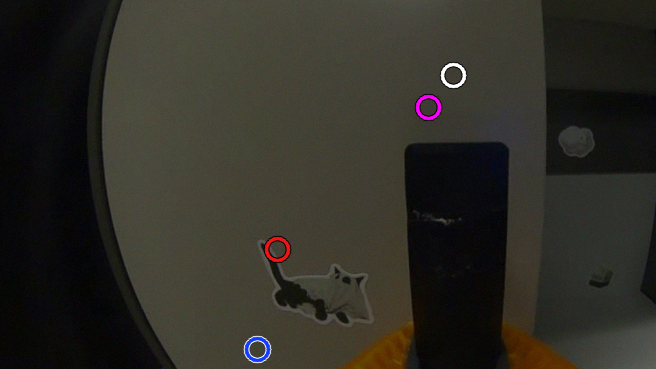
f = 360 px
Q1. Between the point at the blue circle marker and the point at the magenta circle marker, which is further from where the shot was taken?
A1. The point at the blue circle marker

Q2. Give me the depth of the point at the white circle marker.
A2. About 4.5 inches

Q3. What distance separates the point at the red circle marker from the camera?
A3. About 6.3 inches

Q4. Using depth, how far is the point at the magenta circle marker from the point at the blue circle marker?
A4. About 7.1 inches

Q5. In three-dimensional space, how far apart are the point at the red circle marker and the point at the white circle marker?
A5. About 4.5 inches

